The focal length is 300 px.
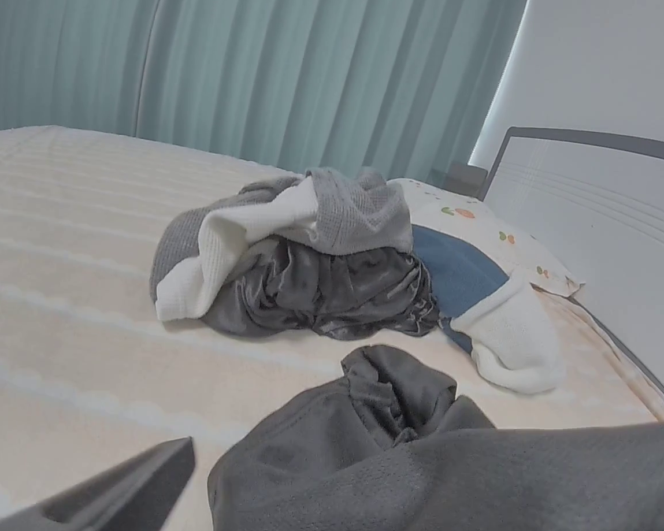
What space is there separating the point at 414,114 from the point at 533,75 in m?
0.581

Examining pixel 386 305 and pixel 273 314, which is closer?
pixel 273 314

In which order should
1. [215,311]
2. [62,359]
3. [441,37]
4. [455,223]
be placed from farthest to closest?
[441,37], [455,223], [215,311], [62,359]

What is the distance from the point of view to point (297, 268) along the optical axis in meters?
0.233

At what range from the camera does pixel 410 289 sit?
0.309 meters

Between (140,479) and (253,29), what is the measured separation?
165.9 cm

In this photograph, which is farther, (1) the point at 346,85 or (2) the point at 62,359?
(1) the point at 346,85

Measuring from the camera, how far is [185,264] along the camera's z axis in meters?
0.226

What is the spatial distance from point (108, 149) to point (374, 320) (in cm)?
93.2

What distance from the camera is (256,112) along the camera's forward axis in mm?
1361

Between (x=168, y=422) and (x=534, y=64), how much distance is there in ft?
5.190

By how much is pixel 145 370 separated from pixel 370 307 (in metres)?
0.201

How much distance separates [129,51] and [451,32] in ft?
5.214

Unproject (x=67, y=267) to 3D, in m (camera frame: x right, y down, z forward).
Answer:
(-0.258, -0.004, 0.233)

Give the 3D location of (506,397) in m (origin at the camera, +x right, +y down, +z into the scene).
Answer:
(0.179, 0.130, 0.262)

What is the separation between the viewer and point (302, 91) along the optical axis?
132.4cm

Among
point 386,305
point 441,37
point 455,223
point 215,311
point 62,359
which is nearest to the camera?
point 62,359

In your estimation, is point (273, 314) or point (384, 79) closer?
point (273, 314)

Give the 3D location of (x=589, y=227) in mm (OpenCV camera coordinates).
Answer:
(643, -109, 615)

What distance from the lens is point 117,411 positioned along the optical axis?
0.454ft

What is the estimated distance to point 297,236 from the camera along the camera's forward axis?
233mm

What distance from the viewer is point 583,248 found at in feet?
2.040

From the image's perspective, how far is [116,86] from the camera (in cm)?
124.7
